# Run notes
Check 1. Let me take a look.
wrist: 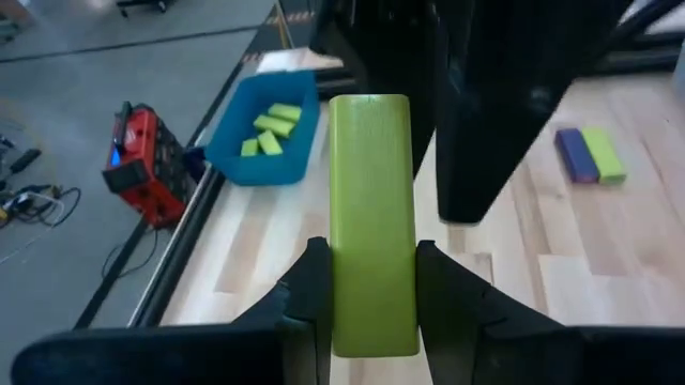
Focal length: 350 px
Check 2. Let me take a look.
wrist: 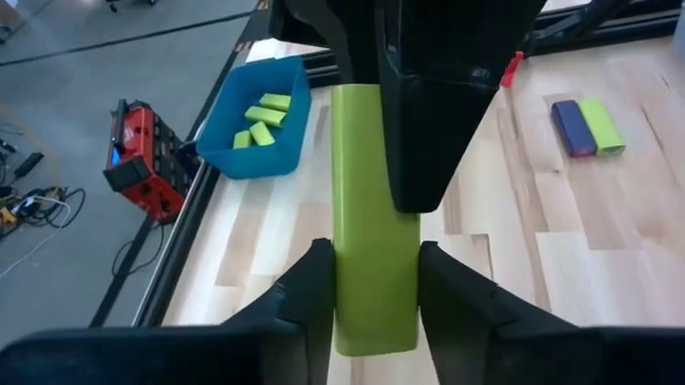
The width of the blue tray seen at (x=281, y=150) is 0.14 m.
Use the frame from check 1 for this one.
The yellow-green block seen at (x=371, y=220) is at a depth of 0.10 m.
